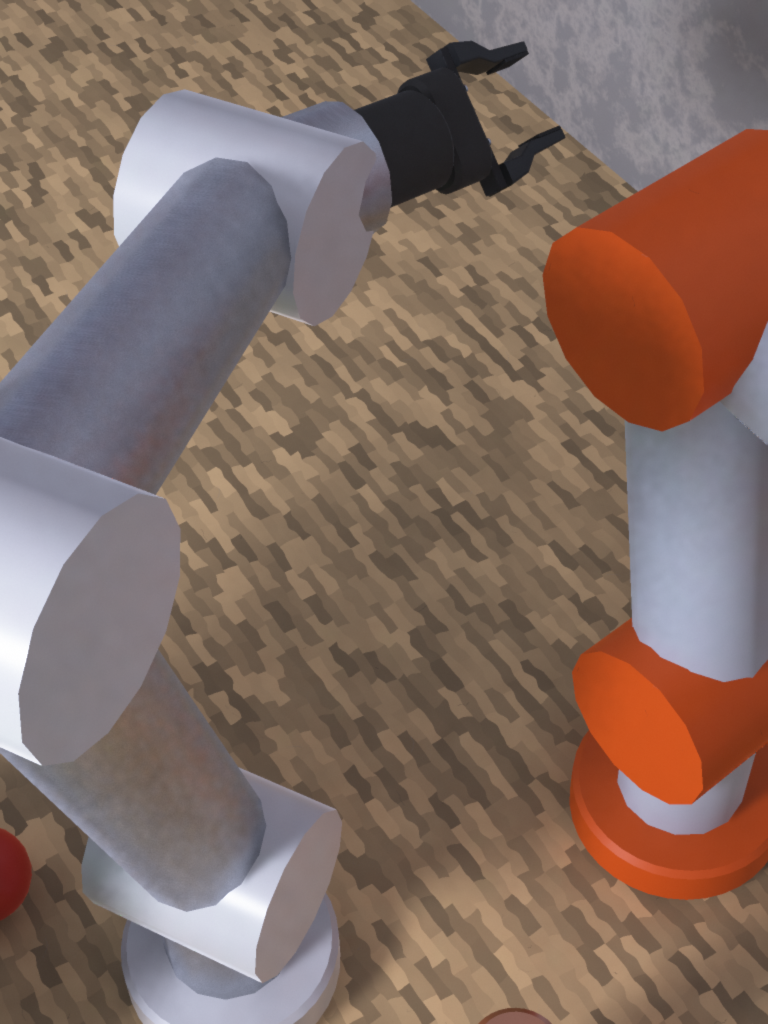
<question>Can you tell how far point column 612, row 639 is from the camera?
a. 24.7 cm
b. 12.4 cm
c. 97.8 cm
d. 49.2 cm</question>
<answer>c. 97.8 cm</answer>
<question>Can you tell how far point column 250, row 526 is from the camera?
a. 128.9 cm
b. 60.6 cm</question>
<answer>a. 128.9 cm</answer>
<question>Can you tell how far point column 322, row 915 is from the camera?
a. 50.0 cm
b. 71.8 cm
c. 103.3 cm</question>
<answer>c. 103.3 cm</answer>
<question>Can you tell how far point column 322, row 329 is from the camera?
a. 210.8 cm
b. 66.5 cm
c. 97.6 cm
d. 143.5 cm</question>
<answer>d. 143.5 cm</answer>
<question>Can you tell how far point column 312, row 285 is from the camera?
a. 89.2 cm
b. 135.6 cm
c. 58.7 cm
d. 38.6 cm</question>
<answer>a. 89.2 cm</answer>
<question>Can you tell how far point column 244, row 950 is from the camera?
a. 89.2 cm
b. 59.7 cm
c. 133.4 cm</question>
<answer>a. 89.2 cm</answer>
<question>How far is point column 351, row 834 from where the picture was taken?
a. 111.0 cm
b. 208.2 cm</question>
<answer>a. 111.0 cm</answer>
